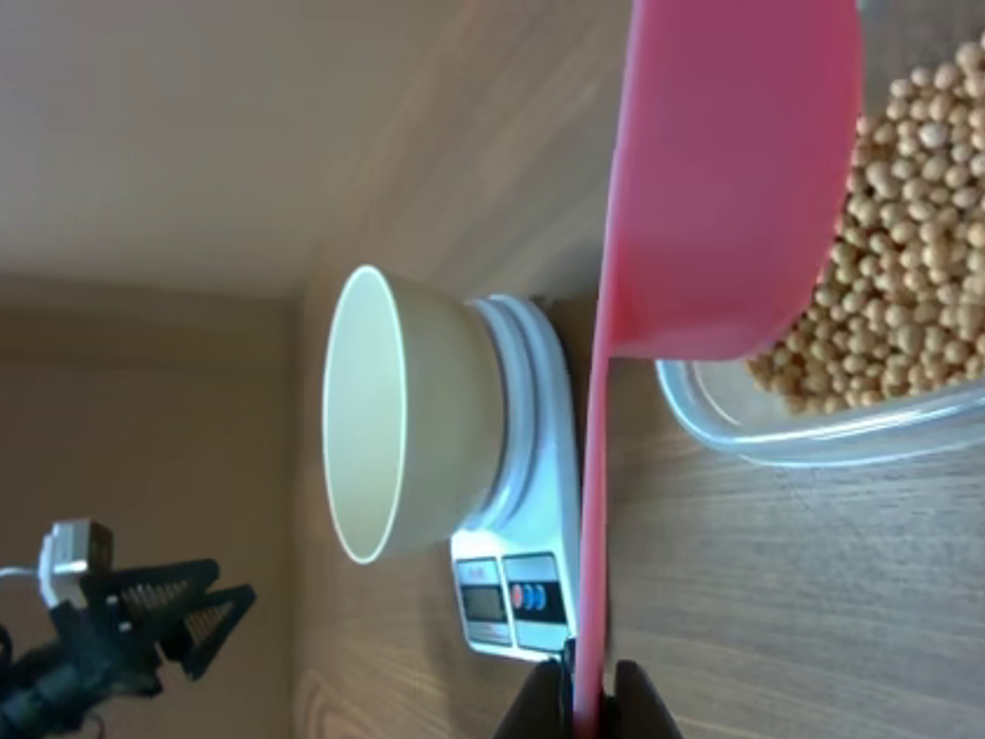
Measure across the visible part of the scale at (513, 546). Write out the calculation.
Physical size ≈ 21.3 cm
Edge pixels: (515, 298), (515, 658)
Apparent size = 658 − 298 = 360 px
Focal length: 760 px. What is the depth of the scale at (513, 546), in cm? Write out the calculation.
Distance = focal length × physical size / apparent size = 760 × 21.3 / 360 = 45.0 cm
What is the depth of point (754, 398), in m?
0.23
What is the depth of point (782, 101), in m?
0.11
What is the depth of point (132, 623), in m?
0.51
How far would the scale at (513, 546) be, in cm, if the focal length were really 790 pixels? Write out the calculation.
Distance = focal length × physical size / apparent size = 790 × 21.3 / 360 = 46.7 cm
